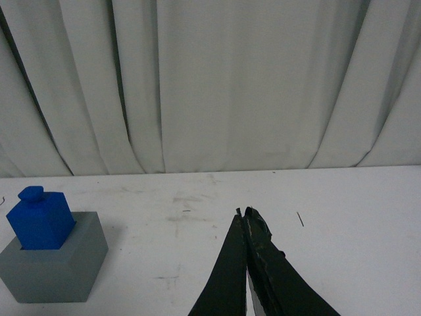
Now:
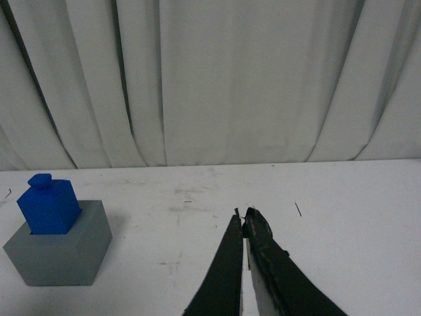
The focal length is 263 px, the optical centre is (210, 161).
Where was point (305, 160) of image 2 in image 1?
[307, 167]
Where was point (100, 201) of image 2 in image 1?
[95, 212]
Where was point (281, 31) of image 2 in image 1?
[282, 35]
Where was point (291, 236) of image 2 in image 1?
[293, 248]
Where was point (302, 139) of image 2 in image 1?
[304, 146]
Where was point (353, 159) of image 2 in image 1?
[356, 166]
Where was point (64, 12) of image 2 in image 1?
[58, 17]
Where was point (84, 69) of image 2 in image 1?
[79, 75]
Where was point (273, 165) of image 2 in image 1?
[274, 172]
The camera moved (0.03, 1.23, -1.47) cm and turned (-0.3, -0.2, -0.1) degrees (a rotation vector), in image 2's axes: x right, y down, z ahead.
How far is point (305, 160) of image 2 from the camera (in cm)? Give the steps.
Same point in image 1: (307, 167)
Lens distortion: small
Without the rotation = (307, 167) rotated by (0.3, 0.2, 0.1) degrees = (308, 166)
Parallax in y = 166 − 160 = 6 px, too small to triangulate
Depth by eye ≈ 63.3 cm
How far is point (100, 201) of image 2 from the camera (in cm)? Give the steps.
Same point in image 1: (95, 212)
Lens distortion: small
Without the rotation = (95, 212) rotated by (0.3, 0.2, 0.1) degrees = (96, 210)
Parallax in y = 210 − 201 = 9 px, too small to triangulate
Depth by eye ≈ 39.6 cm
